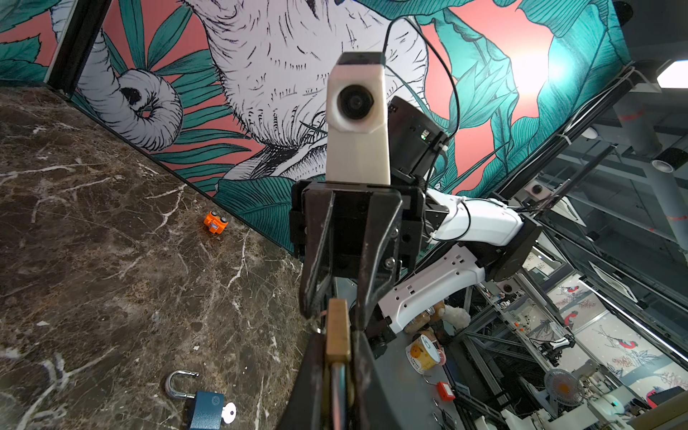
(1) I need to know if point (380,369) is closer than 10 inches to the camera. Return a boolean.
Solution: False
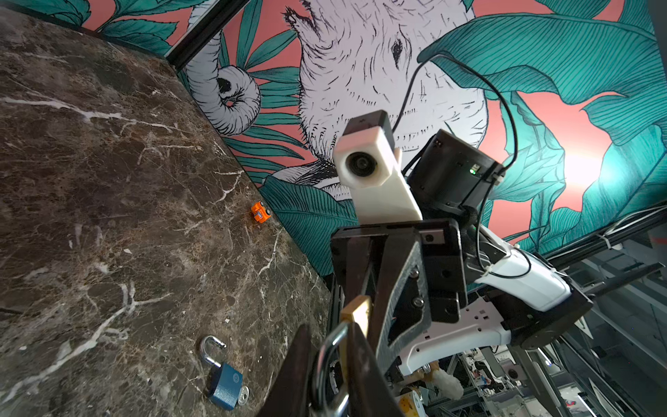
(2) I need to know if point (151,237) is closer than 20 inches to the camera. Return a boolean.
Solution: True
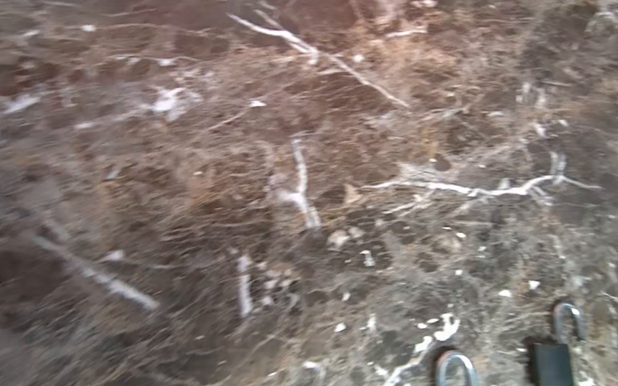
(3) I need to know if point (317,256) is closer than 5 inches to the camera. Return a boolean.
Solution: False
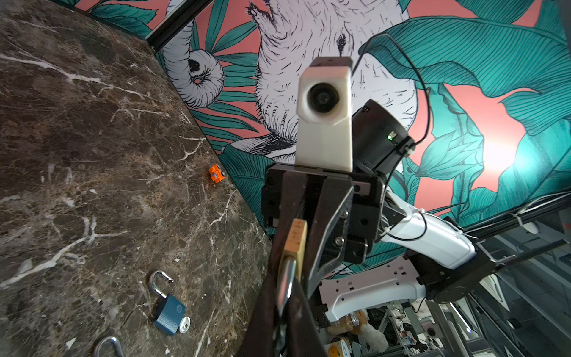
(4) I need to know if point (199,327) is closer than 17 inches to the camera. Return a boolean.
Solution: True
